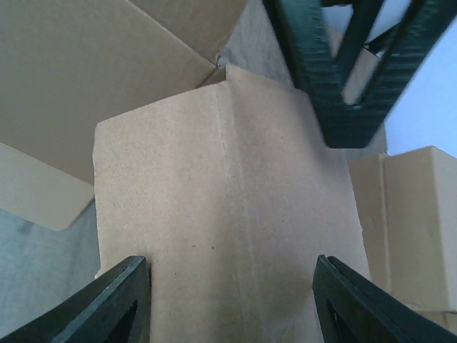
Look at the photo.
For the fingers to point straight at the cardboard seen at x=221, y=185, how much horizontal and vertical travel is needed? I need it in millimetres.
Answer:
left: 4mm; up: 28mm
How far does the hand need to go straight ahead to be even with the cardboard seen at x=221, y=185? I need it in millimetres.
Answer:
11mm
